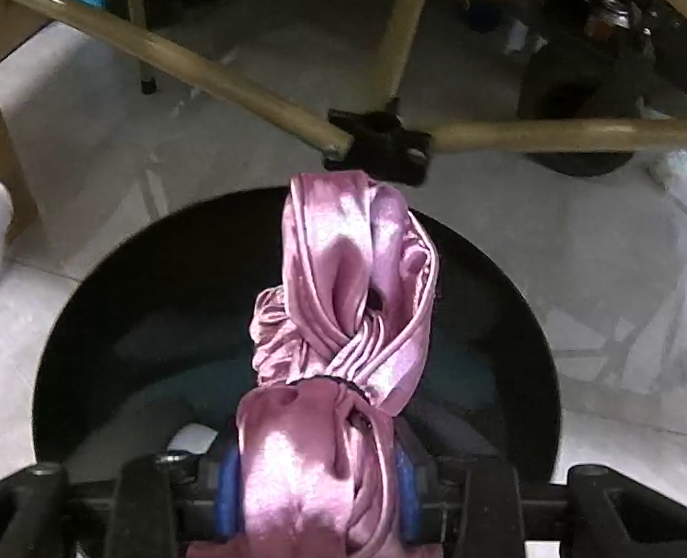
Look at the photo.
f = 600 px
Please verify whether the lens is less than 90 cm from the spot at pixel (121, 222).
Answer: yes
hey which is further back, the spot at pixel (254, 221) or the spot at pixel (34, 484)
Answer in a sentence.
Answer: The spot at pixel (254, 221) is more distant.
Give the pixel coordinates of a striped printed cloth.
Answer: I'd need a view that shows the striped printed cloth, and this one doesn't.
Hey, which is nearer the camera, the pink satin cloth seen at (345, 344) or the spot at pixel (664, 258)? Answer in a sentence.
Answer: The pink satin cloth seen at (345, 344) is closer.
Do you see a round black bin anywhere?
Answer: yes
